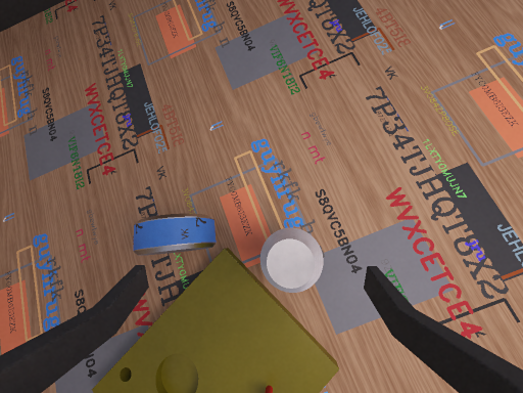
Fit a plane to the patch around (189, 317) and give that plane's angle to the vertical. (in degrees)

90 degrees.

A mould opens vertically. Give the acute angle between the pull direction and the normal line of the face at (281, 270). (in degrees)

0 degrees.

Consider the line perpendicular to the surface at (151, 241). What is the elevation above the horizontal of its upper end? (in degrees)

86 degrees.

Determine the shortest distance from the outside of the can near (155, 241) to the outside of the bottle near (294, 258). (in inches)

2.4 inches.

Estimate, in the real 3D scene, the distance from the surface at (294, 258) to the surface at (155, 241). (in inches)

5.5 inches.

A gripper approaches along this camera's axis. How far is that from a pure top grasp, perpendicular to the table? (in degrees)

15 degrees.

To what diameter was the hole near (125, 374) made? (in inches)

0.6 inches.

